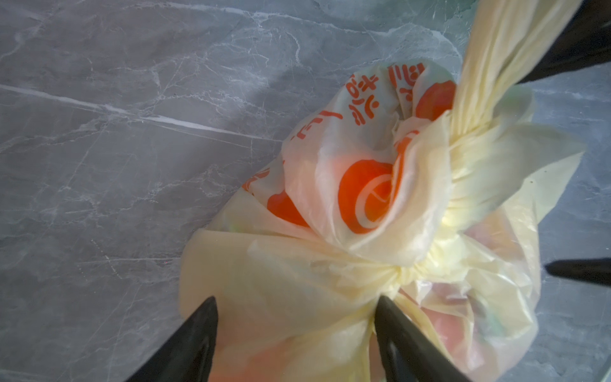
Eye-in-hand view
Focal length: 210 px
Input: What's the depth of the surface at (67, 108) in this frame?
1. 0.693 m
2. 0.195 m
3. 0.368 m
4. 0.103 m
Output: 2. 0.195 m
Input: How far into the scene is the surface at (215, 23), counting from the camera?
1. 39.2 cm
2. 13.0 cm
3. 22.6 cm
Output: 3. 22.6 cm
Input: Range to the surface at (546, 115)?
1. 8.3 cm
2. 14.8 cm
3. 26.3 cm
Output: 3. 26.3 cm
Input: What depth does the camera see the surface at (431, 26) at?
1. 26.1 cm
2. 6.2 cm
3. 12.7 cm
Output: 1. 26.1 cm
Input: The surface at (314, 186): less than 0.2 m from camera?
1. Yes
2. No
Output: 1. Yes
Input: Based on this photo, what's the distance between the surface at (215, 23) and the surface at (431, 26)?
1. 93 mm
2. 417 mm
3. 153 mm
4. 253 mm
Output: 4. 253 mm
